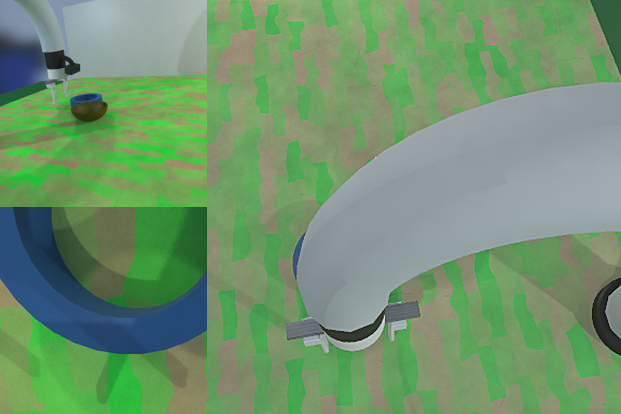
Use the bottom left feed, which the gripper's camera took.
How far does the camera sit from the spot at (89,349)? Maybe 12.4 cm.
How far does the camera sit from the spot at (170,369)? Maybe 11.1 cm.
How far does the camera sit from the spot at (124,251)? Maybe 10.9 cm.
